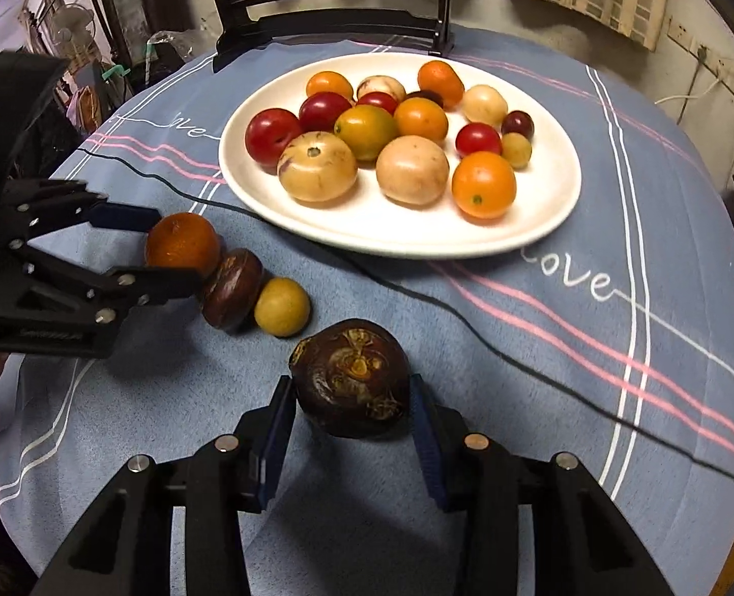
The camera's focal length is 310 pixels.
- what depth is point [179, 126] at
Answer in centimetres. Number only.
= 25.7
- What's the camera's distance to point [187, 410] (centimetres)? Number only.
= 13.2
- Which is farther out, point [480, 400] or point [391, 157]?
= point [391, 157]
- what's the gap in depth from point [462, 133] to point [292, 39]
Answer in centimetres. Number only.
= 18.4
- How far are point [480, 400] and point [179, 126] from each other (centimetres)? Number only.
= 36.7
